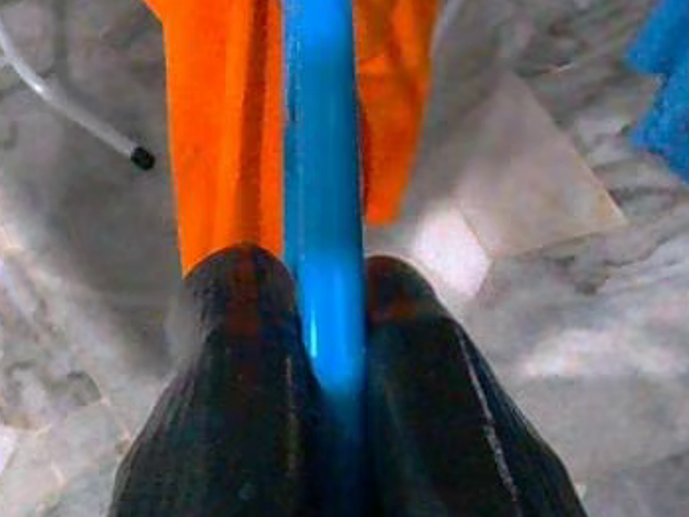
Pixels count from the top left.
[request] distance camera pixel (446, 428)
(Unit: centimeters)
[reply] 6.7
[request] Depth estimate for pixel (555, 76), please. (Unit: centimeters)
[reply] 125.1
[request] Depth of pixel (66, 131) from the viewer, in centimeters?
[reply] 117.6
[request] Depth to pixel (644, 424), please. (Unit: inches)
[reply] 36.3
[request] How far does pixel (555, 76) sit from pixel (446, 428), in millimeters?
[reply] 1257
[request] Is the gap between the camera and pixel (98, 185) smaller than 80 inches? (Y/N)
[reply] Y.
